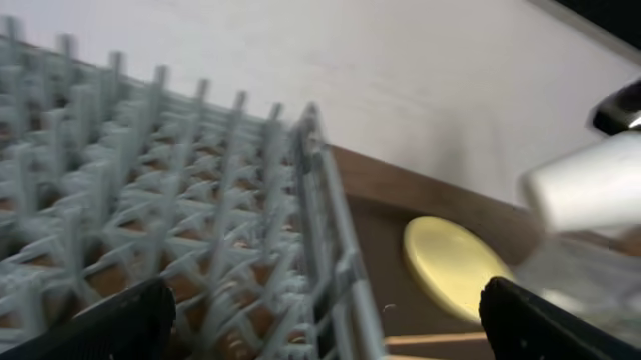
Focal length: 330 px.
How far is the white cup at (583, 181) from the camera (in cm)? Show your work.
True size ~ 6.8 cm
Opposite edges: (580, 150), (589, 228)
Size in pixels = sqrt((589 - 580)**2 + (228 - 150)**2) = 79 px
Depth = focal length * true size / size in pixels = 330 * 6.8 / 79 = 28.4 cm
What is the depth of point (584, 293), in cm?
54.9
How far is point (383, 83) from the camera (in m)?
0.581
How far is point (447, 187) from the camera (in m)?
0.708
